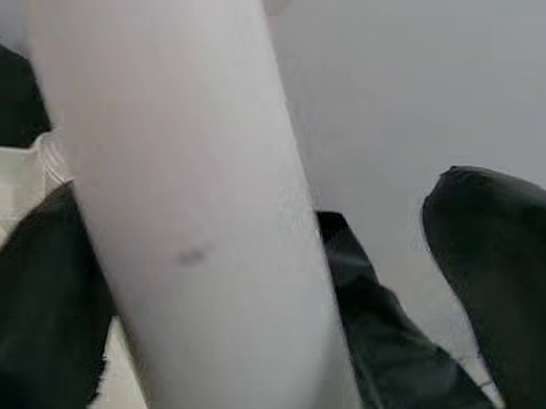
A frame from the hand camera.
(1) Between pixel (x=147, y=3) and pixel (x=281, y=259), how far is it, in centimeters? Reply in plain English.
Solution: Estimated: 3.7 cm.
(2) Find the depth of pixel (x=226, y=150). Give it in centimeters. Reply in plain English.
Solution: 6.8 cm.
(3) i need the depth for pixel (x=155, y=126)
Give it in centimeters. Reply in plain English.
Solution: Depth: 6.5 cm.
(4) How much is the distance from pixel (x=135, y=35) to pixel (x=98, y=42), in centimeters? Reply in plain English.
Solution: That's roughly 0.5 cm.
